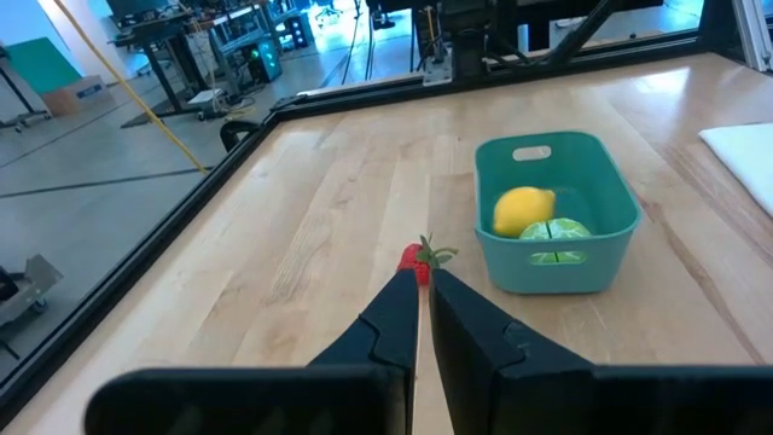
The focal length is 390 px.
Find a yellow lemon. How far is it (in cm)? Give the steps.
Location: (524, 204)
Edges: (494, 212), (552, 212)
Size in the image = 552 - 494 = 58 px
Real size ≈ 4.3 cm
Distance from the camera = focal length · real size / size in the image = 390 · 4.3 / 58 = 28.9 cm
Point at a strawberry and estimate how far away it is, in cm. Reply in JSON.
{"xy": [419, 260], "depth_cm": 29.7}
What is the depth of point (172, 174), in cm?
276.2
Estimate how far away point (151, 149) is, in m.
3.330
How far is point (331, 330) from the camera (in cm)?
29.0
